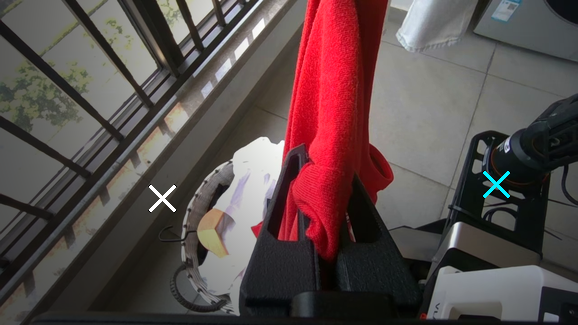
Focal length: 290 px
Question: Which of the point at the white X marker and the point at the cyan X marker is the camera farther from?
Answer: The point at the white X marker.

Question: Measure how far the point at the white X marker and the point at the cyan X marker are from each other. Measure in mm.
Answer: 908 millimeters.

